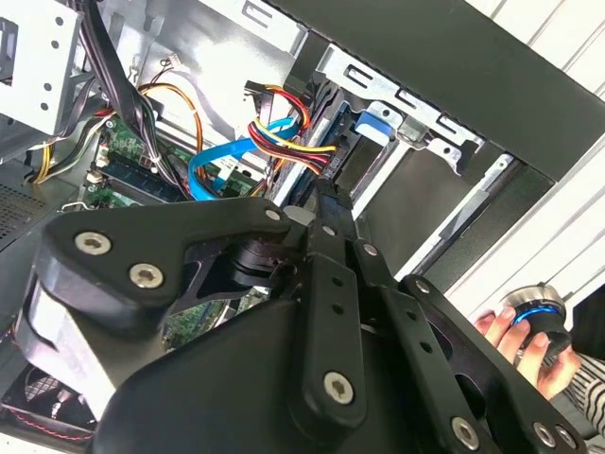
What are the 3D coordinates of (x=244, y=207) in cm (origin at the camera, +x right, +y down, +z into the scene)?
(-1.6, -0.5, 10.9)

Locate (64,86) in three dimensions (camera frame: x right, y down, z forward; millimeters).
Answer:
(-110, -65, 173)

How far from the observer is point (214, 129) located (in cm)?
34.2

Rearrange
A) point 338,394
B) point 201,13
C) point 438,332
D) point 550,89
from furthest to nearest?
1. point 201,13
2. point 550,89
3. point 438,332
4. point 338,394

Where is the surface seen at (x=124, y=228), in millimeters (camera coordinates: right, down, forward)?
(-37, 1, 77)

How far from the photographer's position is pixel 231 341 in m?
0.070

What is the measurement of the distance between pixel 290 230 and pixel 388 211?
0.213 m

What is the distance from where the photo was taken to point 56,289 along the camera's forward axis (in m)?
0.065

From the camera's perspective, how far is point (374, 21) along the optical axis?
5.58 inches

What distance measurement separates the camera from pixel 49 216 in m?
0.333

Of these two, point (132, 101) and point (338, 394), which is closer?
point (338, 394)

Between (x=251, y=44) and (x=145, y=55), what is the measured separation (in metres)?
0.089

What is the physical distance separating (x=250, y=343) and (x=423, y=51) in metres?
0.131

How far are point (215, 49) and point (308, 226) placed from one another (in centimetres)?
24.8

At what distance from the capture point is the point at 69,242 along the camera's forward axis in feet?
0.221

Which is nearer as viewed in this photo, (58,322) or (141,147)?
(58,322)

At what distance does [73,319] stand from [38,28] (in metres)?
0.155

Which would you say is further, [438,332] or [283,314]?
[438,332]

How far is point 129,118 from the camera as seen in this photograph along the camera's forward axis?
0.240m

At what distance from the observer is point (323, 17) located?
14.2 centimetres

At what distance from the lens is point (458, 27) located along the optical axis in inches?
5.56

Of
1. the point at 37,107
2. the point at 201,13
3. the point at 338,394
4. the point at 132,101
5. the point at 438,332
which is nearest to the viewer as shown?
the point at 338,394
